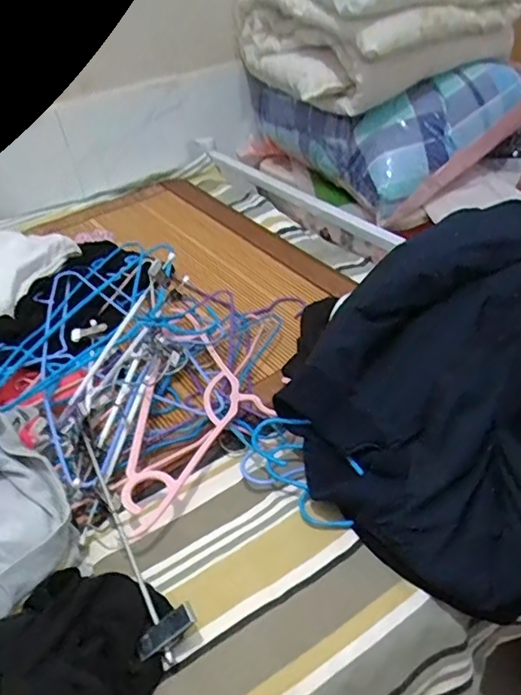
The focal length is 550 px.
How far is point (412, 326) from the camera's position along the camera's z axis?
68.1 centimetres

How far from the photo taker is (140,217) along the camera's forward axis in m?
1.319

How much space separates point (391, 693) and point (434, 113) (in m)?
1.235

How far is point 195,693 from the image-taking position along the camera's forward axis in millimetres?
479

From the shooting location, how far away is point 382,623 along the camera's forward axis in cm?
50.4

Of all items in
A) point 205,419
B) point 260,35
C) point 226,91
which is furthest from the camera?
point 226,91

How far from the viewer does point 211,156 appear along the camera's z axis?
4.930ft

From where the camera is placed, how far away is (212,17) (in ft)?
4.905

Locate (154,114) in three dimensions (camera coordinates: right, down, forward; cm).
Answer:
(-27.3, -60.6, 151.2)

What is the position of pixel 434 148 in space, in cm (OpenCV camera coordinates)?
(40.9, -46.3, 130.7)

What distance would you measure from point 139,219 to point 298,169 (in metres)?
0.523

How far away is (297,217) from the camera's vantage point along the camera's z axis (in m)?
1.264

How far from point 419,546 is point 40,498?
389mm

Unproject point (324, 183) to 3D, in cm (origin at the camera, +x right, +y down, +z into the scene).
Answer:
(17.7, -44.4, 153.0)

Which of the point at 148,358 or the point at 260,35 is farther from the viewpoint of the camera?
the point at 260,35

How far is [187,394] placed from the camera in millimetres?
804

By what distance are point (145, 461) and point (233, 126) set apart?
1.251m

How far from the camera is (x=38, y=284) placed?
916 millimetres

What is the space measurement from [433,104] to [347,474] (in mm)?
1067

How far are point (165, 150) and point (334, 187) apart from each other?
47.1 cm

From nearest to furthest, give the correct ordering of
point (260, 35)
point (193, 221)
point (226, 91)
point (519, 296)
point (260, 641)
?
1. point (260, 641)
2. point (519, 296)
3. point (193, 221)
4. point (260, 35)
5. point (226, 91)

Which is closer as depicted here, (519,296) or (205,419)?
(519,296)

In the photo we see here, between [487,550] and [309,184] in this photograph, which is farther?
[309,184]
